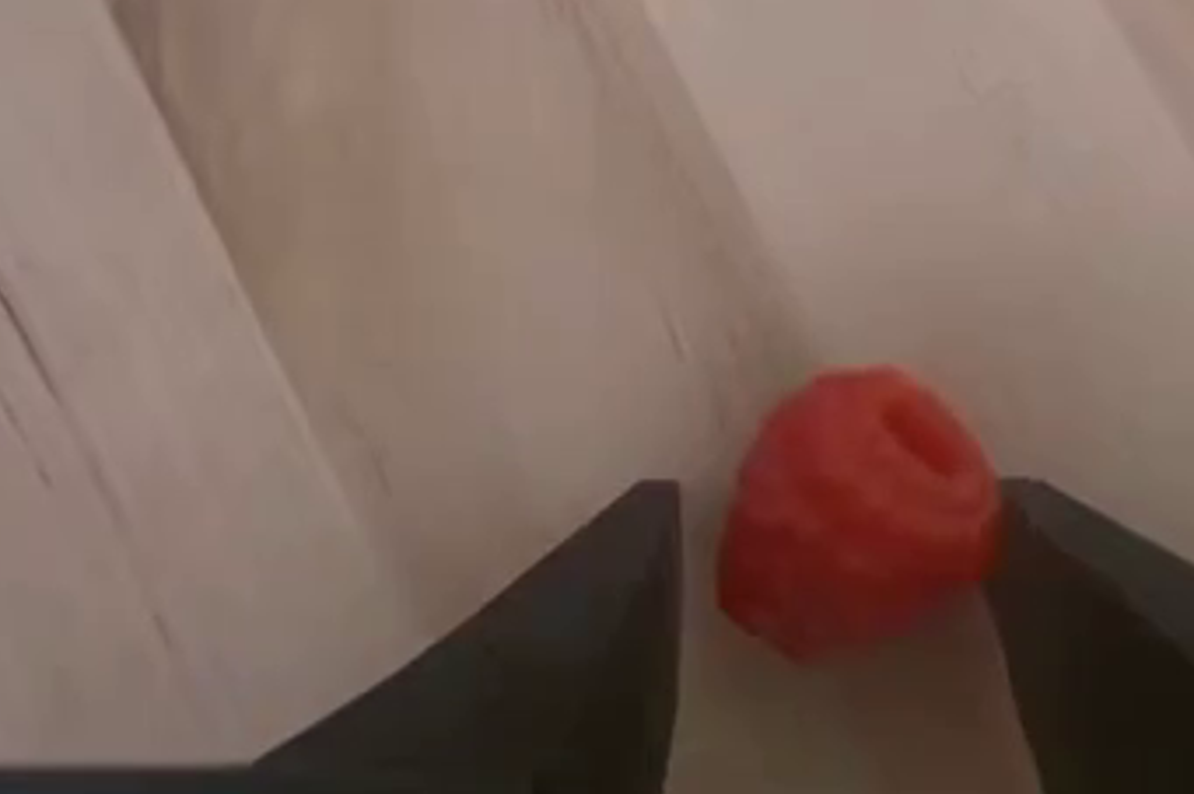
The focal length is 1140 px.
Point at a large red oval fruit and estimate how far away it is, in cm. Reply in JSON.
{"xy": [863, 526], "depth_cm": 9.6}
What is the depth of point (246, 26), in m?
0.125
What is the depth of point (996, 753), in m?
0.109
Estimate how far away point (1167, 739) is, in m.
0.073
